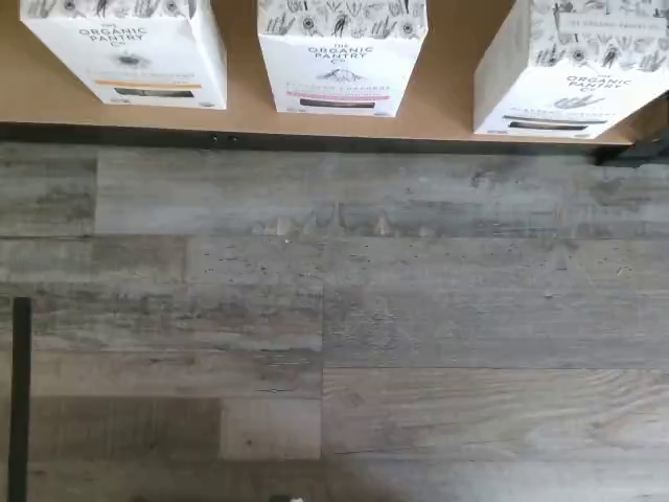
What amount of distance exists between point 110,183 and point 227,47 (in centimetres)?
19.6

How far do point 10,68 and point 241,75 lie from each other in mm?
224

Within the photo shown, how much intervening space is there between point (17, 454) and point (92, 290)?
0.18m

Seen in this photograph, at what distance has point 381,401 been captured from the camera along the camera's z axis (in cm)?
67.2

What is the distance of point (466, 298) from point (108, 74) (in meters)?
0.42

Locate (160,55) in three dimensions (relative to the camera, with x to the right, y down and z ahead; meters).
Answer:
(-0.146, -0.164, 0.504)

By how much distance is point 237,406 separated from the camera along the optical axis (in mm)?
667

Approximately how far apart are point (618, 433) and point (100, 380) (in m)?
0.55

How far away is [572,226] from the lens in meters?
0.70

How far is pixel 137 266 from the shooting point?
67.9cm

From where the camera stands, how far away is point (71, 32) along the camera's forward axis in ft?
1.53

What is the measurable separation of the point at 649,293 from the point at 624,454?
0.18 metres

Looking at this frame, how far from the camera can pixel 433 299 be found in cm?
68.6

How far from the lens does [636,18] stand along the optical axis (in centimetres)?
45.3

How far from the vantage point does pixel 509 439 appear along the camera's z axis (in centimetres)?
67.5

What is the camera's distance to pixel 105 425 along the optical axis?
66.2 centimetres

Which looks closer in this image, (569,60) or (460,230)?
(569,60)

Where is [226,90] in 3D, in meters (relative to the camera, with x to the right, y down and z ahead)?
(-0.115, -0.169, 0.622)

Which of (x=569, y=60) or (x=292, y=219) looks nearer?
(x=569, y=60)

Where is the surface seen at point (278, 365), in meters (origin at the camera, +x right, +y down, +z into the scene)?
(-0.070, 0.110, 0.672)
